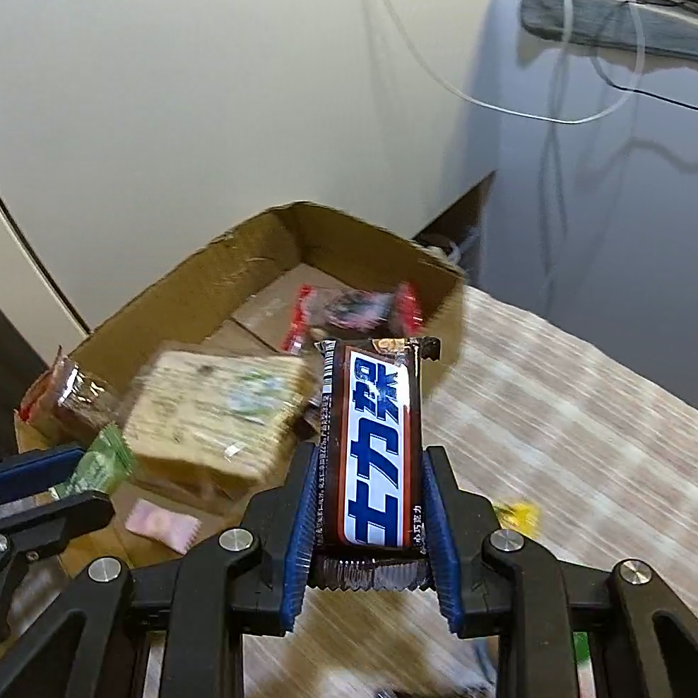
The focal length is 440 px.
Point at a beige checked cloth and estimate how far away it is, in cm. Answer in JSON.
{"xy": [627, 473], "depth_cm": 20.5}
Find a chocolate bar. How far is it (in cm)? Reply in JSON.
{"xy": [368, 514], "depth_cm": 10.1}
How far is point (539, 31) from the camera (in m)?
0.44
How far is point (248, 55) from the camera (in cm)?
27.7
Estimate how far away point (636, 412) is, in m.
0.23
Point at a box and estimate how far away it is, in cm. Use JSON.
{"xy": [246, 278], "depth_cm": 32.3}
